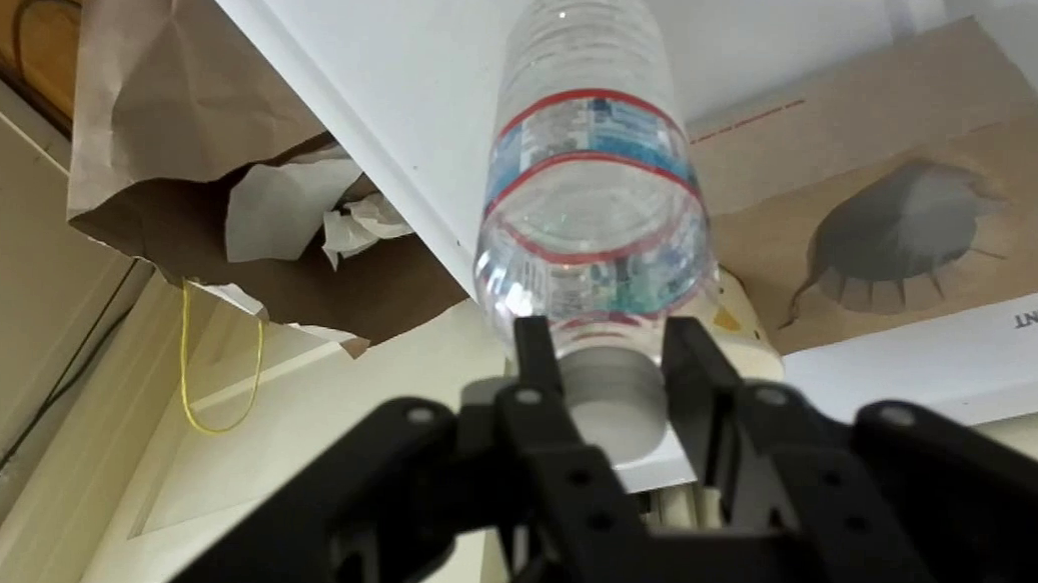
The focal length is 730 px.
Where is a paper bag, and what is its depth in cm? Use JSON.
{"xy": [877, 179], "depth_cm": 29.7}
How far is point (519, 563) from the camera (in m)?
0.106
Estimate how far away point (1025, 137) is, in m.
0.274
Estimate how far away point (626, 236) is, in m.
0.186
